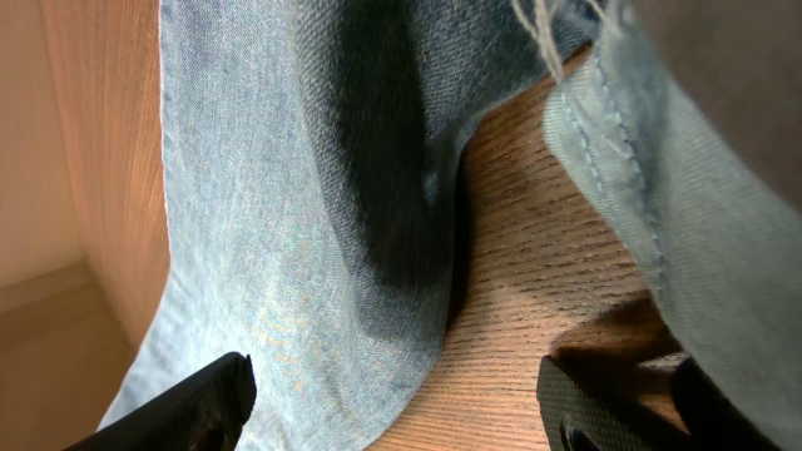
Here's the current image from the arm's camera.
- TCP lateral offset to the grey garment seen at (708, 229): Right 4.7 centimeters.
